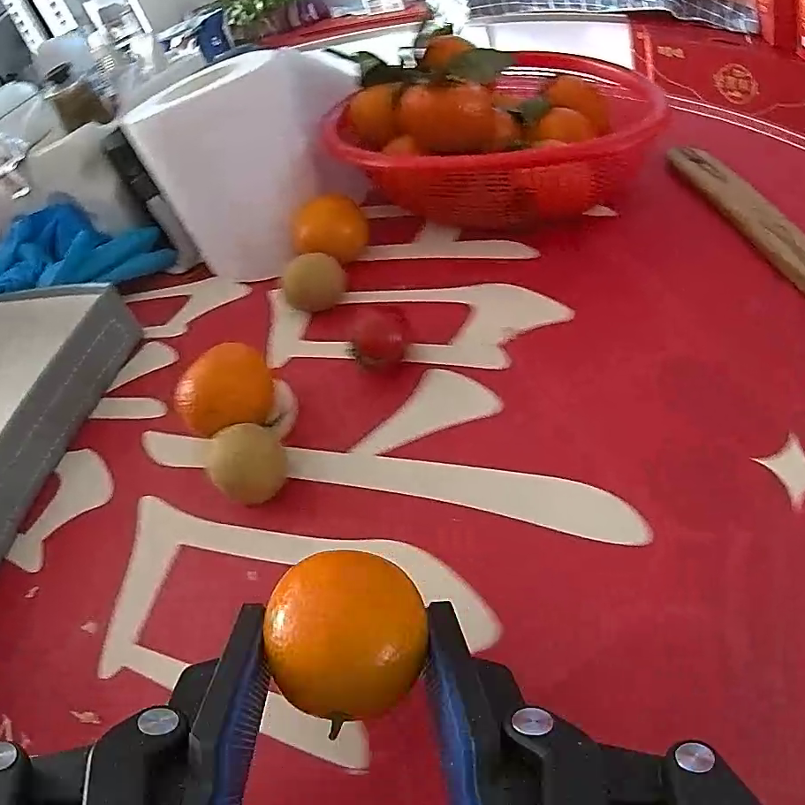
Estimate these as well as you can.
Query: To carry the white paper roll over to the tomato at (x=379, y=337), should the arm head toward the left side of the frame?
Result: no
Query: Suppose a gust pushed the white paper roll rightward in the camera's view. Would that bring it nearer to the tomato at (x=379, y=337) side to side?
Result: yes
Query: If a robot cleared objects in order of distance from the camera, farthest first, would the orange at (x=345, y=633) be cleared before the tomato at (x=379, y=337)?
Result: no
